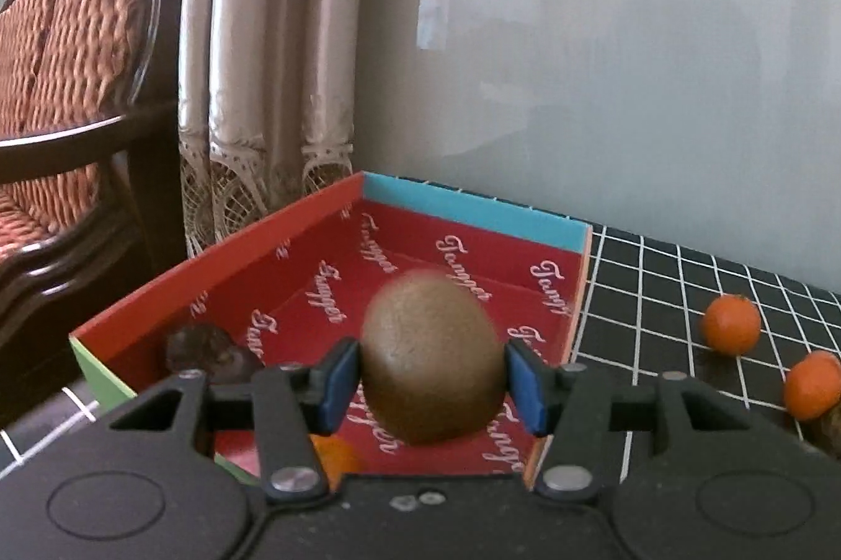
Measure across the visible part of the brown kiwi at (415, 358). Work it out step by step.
Real size ≈ 3.6 cm
Edges: (361, 367), (500, 344)
Apparent size = √((500 − 361)² + (367 − 344)²) = 141 px
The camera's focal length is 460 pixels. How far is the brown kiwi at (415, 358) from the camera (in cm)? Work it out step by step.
Distance = focal length × real size / apparent size = 460 × 3.6 / 141 = 11.7 cm
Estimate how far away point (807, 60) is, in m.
0.311
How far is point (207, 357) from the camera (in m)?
0.174
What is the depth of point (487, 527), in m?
0.048
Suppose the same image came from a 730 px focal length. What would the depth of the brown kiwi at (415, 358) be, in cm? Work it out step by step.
Distance = focal length × real size / apparent size = 730 × 3.6 / 141 = 18.6 cm
